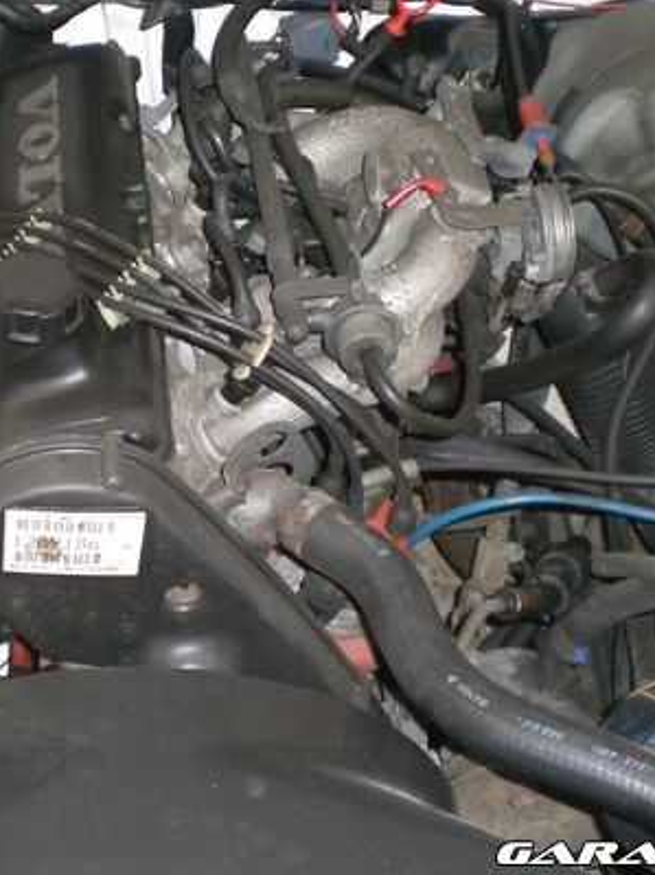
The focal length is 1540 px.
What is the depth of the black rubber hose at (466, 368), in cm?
113.5
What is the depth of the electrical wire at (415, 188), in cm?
120.4
